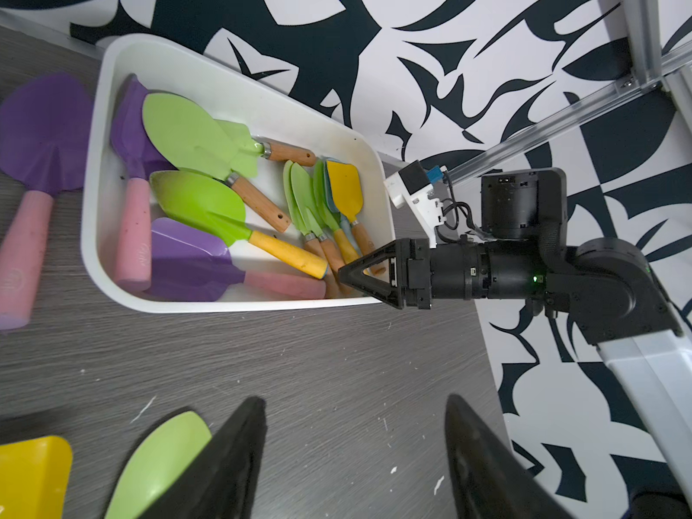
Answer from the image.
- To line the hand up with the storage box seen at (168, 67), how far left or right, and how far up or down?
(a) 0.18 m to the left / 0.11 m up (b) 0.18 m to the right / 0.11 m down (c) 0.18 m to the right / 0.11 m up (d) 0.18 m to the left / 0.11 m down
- a
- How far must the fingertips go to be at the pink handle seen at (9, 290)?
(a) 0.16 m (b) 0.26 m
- b
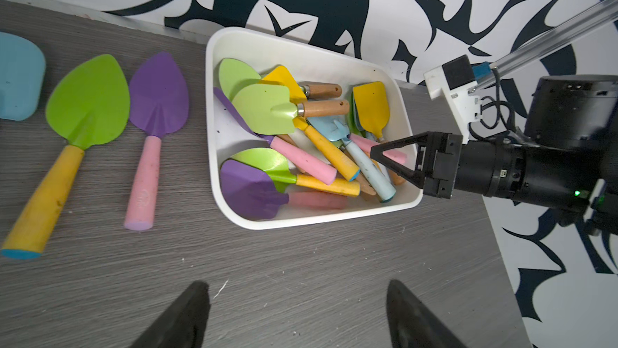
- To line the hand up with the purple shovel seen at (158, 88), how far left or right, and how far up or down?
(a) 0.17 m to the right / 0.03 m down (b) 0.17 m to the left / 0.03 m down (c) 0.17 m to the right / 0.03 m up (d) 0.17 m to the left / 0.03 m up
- d
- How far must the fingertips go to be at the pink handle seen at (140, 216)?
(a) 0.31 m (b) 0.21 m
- b
